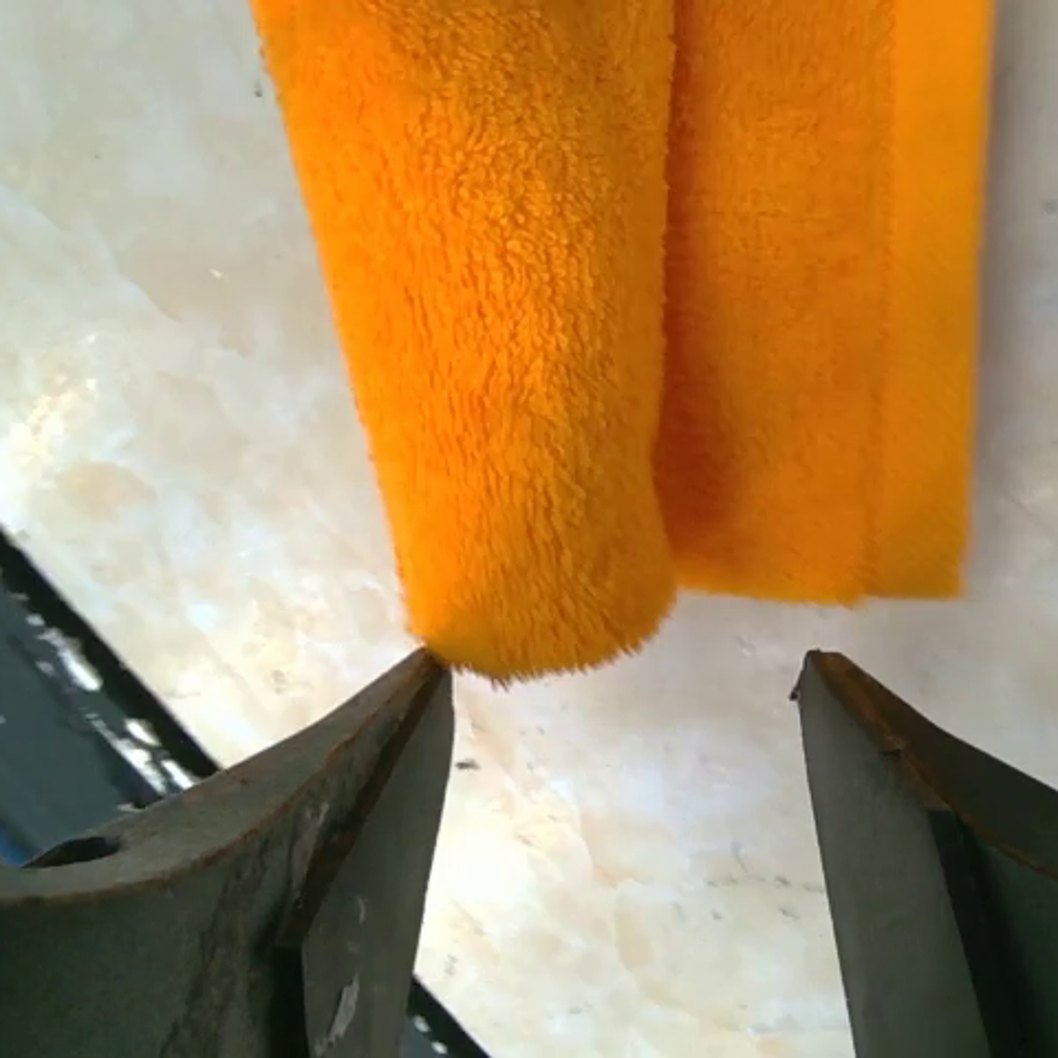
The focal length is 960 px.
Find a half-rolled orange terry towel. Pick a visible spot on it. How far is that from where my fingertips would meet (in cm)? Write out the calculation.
Where the fingertips would meet: pixel (634, 667), depth ≈ 14.9 cm
Half-rolled orange terry towel: pixel (642, 192), depth ≈ 12.7 cm
Ahead = object depth - fingertip depth = 12.7 - 14.9 = -2.2 cm
Right of the fingertips ≈ 0.2 cm
Down from the fingertips ≈ -6.6 cm
Distance = √(ahead² + right² + down²) = √((-2.2)² + 0.2² + (-6.6)²) = 7.0 cm
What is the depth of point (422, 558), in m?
0.134
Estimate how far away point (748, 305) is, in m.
0.145
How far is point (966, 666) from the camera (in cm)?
17.5
